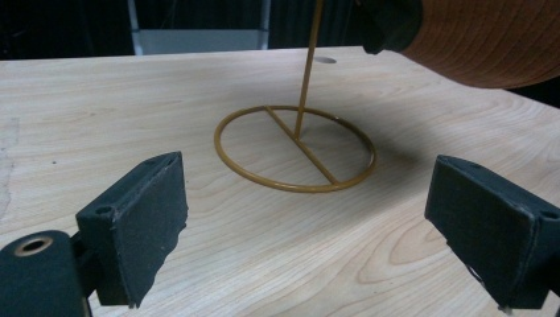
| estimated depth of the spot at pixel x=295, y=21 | 233.6 centimeters |
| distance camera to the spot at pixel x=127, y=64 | 43.6 centimeters |
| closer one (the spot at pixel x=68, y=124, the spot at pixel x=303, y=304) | the spot at pixel x=303, y=304 |
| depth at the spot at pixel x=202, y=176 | 23.4 centimeters |
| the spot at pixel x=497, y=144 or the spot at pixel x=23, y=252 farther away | the spot at pixel x=497, y=144 |
